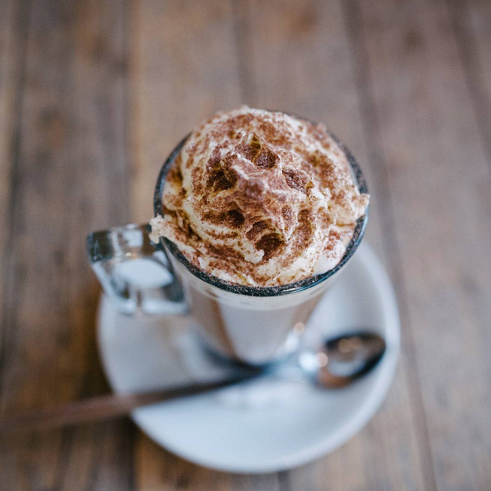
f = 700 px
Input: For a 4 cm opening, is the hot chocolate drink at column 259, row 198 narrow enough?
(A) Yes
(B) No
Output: B
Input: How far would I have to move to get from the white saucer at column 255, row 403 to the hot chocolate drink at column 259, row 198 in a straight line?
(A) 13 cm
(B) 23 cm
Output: A
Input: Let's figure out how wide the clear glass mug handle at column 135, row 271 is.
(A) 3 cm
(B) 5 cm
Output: A
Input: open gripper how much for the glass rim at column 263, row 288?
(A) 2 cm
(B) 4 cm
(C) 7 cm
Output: C
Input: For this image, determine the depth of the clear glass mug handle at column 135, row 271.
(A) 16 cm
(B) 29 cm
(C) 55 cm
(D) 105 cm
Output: B
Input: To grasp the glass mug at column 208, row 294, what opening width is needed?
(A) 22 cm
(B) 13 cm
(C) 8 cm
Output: C
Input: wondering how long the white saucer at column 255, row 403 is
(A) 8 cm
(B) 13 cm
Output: B
